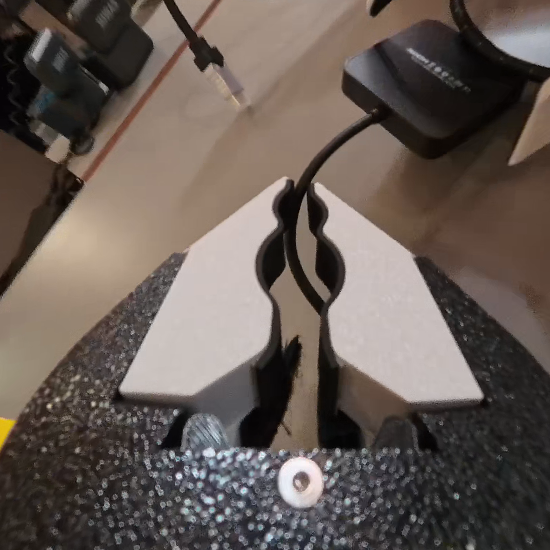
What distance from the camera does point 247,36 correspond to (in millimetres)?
320

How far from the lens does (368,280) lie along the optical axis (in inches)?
3.46

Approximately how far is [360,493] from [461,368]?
0.100 feet

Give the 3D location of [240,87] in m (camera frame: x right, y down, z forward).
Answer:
(-0.025, -0.145, 0.267)

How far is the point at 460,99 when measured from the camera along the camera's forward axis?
0.140m

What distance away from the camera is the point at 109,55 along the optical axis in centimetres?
40.2

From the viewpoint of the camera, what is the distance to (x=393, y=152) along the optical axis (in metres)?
0.183

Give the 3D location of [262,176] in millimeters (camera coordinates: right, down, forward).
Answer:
(-7, -66, 236)

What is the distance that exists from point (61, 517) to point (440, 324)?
68mm

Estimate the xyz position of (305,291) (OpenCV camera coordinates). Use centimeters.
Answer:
(1.3, 0.4, 15.5)

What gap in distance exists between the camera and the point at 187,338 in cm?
7.7

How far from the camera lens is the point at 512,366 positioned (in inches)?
2.74

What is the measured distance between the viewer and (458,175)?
0.159m

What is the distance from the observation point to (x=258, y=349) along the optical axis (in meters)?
0.075

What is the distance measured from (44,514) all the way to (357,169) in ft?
0.589
